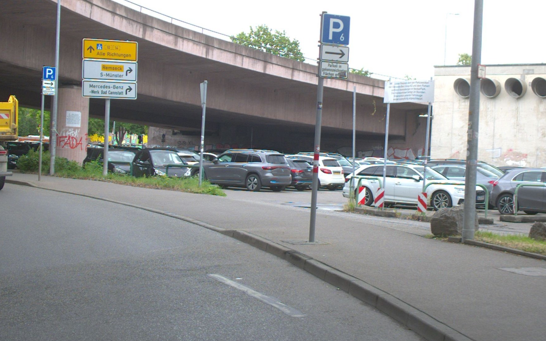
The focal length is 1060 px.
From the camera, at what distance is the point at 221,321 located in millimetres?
9362

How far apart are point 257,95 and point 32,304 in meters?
59.0

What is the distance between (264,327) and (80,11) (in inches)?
1546

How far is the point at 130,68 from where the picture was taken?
37762 millimetres

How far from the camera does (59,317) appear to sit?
9525 millimetres

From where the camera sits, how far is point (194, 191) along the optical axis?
2960 cm

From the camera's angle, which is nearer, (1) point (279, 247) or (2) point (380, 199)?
(1) point (279, 247)

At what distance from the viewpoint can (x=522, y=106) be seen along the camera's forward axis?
5687cm

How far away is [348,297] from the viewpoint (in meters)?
10.8

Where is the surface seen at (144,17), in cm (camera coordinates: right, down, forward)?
(-634, -747, 5208)

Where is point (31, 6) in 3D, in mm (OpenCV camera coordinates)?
(-10471, -7060, 45864)

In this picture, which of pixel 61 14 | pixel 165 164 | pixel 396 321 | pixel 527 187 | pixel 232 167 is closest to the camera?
pixel 396 321

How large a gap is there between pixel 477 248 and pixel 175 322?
7.22m

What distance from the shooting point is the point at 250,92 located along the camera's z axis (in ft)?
225

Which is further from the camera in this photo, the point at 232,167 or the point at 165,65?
the point at 165,65

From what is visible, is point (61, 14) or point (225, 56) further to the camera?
point (225, 56)

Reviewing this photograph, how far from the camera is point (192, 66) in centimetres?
6192

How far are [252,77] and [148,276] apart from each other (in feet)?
175

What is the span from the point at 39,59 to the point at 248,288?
41.7 m

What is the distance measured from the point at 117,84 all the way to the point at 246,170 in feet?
26.3

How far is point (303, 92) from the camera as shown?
2836 inches

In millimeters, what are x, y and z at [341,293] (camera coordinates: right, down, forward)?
(723, 1282, 11158)

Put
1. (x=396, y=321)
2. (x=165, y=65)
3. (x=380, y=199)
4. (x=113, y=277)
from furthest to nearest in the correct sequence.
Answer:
(x=165, y=65) > (x=380, y=199) > (x=113, y=277) > (x=396, y=321)
